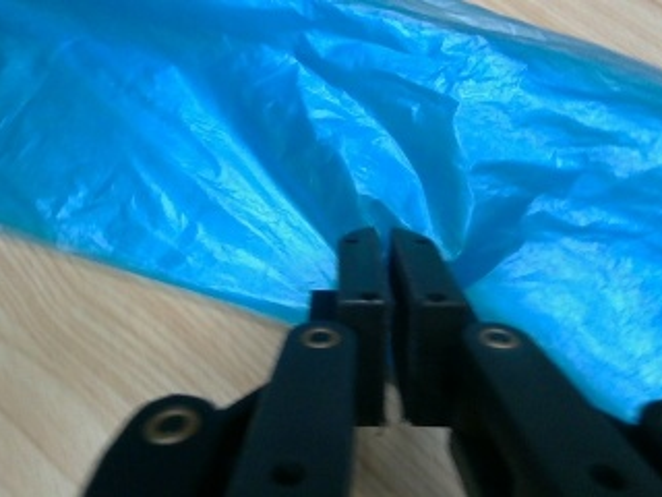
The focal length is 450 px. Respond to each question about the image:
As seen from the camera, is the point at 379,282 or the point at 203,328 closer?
the point at 379,282

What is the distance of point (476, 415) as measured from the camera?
6.8 cm

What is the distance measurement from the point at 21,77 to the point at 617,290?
0.539 ft

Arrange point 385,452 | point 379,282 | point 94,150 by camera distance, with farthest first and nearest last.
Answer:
point 94,150, point 385,452, point 379,282

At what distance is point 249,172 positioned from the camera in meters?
0.105

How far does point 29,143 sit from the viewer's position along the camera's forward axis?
0.126 metres

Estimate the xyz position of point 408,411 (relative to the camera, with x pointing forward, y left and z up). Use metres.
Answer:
(0.079, -0.014, -0.029)

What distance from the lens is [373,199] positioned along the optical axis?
10.3cm

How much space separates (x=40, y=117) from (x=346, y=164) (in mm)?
79

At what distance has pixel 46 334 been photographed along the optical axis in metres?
0.110

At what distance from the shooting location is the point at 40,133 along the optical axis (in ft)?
0.392

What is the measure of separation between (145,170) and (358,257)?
0.063m

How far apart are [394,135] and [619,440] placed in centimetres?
8.1

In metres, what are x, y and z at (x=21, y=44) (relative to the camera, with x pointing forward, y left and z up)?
(0.124, 0.085, 0.056)

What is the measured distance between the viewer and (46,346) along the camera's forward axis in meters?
0.109

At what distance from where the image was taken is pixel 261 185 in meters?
0.104

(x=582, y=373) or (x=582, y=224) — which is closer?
(x=582, y=373)

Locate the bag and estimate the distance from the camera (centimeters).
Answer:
(207, 135), 11.0 centimeters
